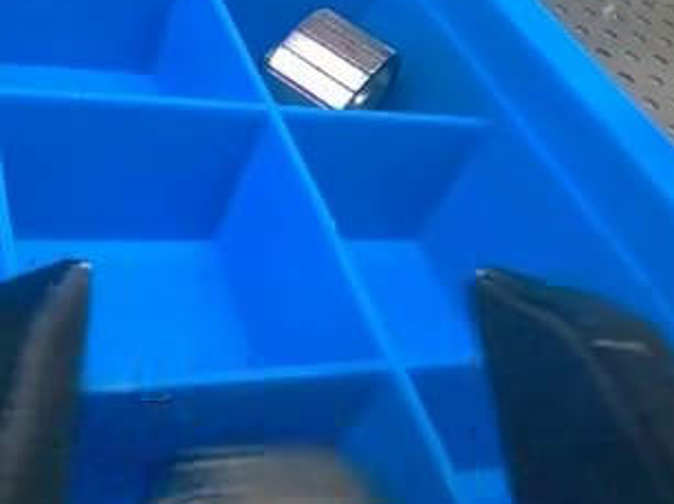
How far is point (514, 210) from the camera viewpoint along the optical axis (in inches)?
6.80

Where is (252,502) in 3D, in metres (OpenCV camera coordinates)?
(-0.011, 0.031, 0.109)

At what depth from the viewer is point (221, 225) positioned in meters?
0.168

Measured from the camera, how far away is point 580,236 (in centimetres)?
16.0

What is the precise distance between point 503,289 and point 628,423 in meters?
0.028

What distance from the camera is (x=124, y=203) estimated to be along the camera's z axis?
0.510 feet

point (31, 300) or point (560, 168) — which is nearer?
point (31, 300)

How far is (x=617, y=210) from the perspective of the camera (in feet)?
0.511

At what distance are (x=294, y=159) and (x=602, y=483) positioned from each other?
0.082m

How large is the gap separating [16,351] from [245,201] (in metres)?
0.085

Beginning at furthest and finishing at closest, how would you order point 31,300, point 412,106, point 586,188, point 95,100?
point 412,106 → point 586,188 → point 95,100 → point 31,300

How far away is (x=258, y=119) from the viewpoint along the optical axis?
6.07 inches

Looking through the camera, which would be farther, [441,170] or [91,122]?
[441,170]

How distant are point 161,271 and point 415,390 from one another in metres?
0.061

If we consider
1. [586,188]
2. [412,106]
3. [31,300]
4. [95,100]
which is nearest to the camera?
[31,300]

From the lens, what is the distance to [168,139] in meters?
0.149

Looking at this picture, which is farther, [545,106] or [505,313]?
[545,106]

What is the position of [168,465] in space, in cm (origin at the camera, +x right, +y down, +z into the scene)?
(-2.3, 2.9, 11.8)

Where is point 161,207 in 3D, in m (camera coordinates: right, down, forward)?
(-0.033, -0.008, 0.160)

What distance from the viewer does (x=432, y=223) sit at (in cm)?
19.0

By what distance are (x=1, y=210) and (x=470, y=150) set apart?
0.322 feet

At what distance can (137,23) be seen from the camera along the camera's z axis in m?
0.189

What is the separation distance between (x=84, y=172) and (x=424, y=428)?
72mm
